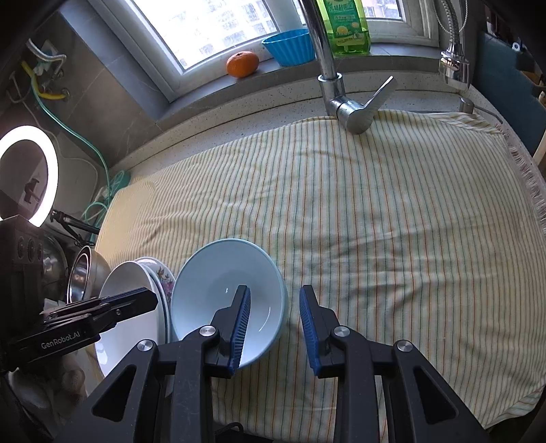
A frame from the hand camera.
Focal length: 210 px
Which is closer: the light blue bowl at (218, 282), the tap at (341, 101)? light blue bowl
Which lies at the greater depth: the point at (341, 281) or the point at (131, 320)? point at (131, 320)
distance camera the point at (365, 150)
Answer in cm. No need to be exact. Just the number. 24
